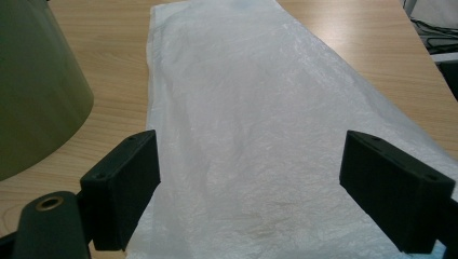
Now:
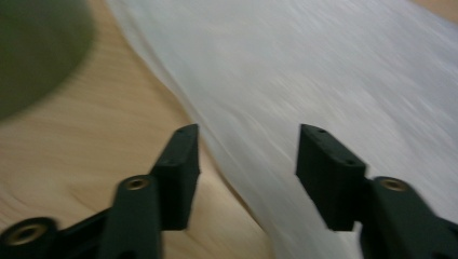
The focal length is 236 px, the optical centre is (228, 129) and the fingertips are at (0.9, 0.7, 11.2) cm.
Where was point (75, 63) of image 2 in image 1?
[73, 129]
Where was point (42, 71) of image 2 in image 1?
[46, 137]
